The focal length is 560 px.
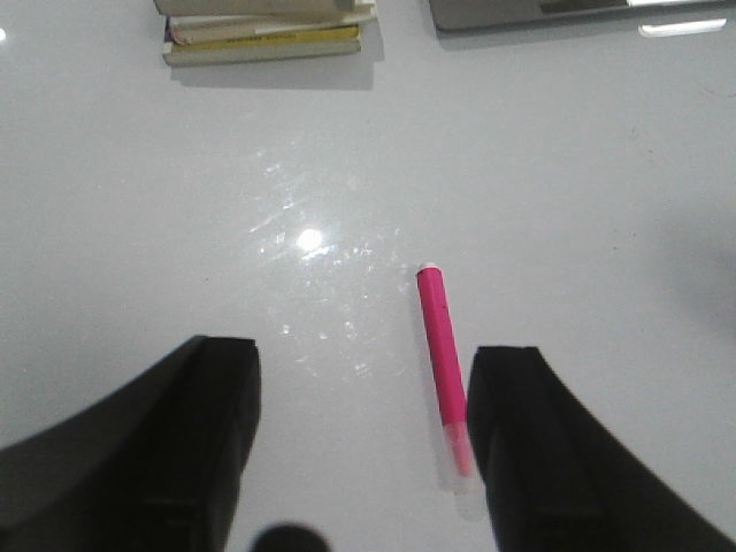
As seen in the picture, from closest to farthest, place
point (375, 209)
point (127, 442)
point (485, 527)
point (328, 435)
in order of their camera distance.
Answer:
point (127, 442)
point (485, 527)
point (328, 435)
point (375, 209)

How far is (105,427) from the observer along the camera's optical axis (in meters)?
0.078

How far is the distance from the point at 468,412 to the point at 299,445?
8.73 inches

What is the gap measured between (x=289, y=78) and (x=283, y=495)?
296 millimetres

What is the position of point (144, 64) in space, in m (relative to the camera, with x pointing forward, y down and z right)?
(0.450, -0.147, -0.178)

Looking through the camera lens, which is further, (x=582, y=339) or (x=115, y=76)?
(x=115, y=76)

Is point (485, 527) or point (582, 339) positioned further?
point (582, 339)

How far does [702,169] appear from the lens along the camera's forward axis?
0.384 meters

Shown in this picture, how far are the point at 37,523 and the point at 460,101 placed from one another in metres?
0.399

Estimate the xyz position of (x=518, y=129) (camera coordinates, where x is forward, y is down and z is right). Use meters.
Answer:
(0.406, -0.087, 0.107)

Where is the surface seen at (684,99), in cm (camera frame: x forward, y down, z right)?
(41.2, -10.9, 22.8)

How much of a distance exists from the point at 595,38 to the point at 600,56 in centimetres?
2.0

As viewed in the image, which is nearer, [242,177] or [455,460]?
[455,460]

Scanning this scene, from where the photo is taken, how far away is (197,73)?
1.455 feet

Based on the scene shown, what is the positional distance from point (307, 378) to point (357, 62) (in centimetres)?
25.0

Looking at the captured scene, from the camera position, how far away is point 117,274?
0.365 m

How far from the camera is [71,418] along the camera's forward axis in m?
0.081

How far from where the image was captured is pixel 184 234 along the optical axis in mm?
377

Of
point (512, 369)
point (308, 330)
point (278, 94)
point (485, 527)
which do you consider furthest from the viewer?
point (278, 94)

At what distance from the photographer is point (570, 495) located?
0.244ft

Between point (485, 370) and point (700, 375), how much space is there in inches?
11.02

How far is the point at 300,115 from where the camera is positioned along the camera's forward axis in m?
0.420

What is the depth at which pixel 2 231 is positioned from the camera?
38.4 centimetres
